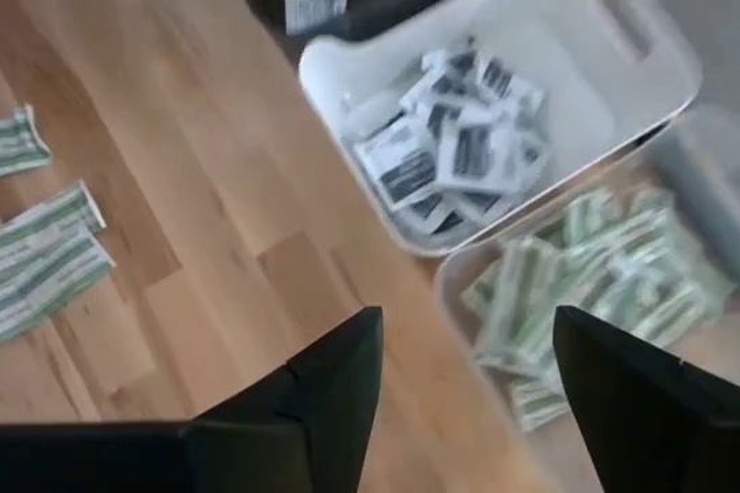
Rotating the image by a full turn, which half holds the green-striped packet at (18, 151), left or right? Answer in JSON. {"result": "left"}
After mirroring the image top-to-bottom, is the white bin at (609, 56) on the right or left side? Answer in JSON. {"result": "right"}
